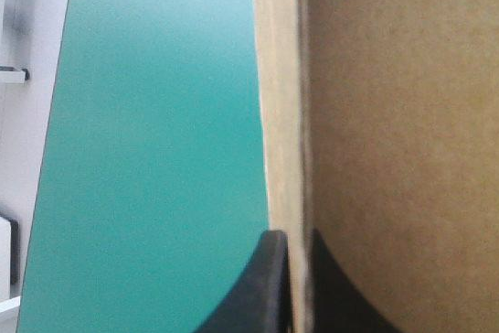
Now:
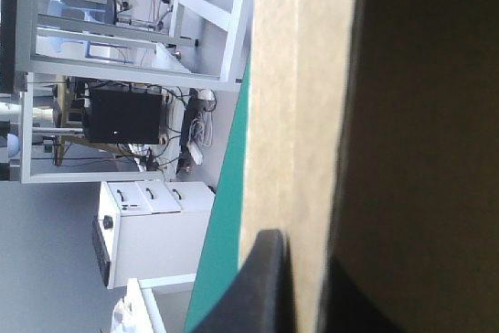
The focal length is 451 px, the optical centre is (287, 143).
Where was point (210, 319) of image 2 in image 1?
on the gripper
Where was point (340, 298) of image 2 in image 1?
on the gripper
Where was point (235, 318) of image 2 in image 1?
on the gripper
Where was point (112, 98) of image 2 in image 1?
out of view
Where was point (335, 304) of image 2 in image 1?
on the gripper
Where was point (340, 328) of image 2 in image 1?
on the gripper
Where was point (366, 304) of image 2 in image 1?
on the gripper
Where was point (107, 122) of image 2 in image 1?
out of view
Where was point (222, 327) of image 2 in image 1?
on the gripper
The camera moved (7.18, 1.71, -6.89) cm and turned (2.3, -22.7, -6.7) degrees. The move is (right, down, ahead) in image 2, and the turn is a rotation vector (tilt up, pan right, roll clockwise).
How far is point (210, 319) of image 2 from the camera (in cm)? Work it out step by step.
In image 1: it moves with the camera, so can't triangulate
Estimated depth: about 7.7 cm
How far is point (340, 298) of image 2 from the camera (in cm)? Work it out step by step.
In image 1: it moves with the camera, so can't triangulate
Estimated depth: about 8.3 cm
